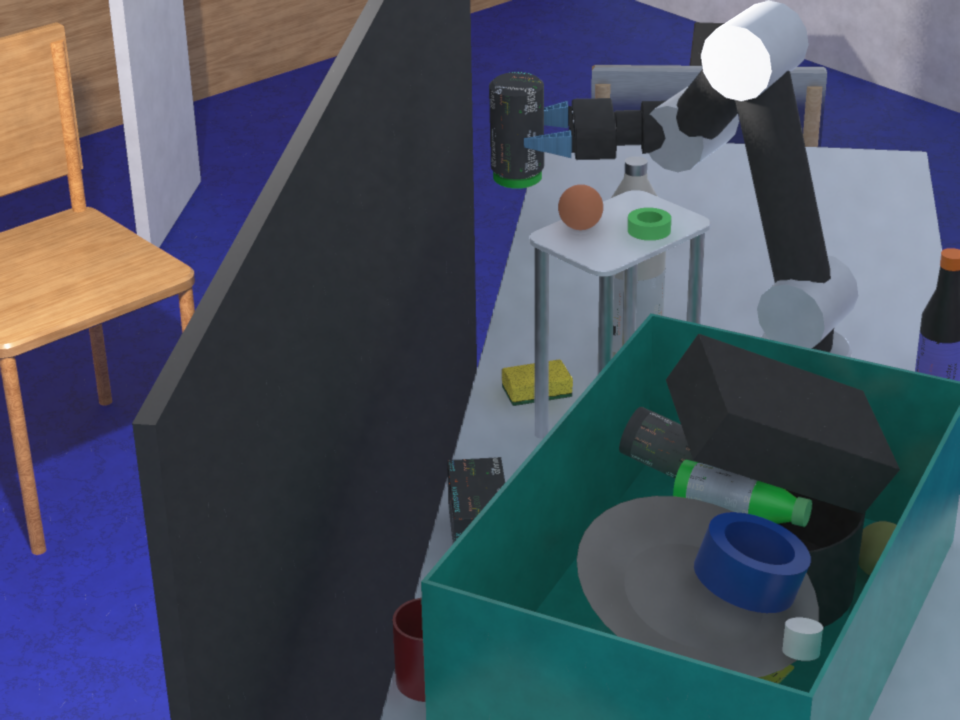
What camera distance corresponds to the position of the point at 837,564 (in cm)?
207.4

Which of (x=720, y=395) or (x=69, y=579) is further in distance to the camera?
(x=69, y=579)

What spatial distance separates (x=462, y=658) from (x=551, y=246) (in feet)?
2.043

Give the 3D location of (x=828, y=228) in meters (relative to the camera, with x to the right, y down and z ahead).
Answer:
(0.556, -0.210, 2.985)

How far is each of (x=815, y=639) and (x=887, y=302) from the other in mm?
1031

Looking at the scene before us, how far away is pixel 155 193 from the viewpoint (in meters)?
4.597

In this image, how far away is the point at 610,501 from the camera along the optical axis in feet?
7.564

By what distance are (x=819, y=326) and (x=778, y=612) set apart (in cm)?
66.6

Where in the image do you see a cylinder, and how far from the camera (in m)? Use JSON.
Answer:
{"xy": [802, 639], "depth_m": 1.843}

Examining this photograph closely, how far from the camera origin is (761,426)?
1977 millimetres

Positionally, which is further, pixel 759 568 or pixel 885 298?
pixel 885 298

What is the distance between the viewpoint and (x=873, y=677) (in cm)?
195.5

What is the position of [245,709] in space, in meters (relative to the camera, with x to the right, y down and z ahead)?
(-0.241, 0.359, 1.922)

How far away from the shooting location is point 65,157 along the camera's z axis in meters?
3.727

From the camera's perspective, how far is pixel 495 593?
202.0 cm

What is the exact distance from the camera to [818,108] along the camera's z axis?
3.371 m

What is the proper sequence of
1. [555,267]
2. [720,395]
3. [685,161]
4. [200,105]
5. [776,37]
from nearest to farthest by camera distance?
[720,395] < [776,37] < [685,161] < [555,267] < [200,105]

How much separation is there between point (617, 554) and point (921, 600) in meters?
0.413
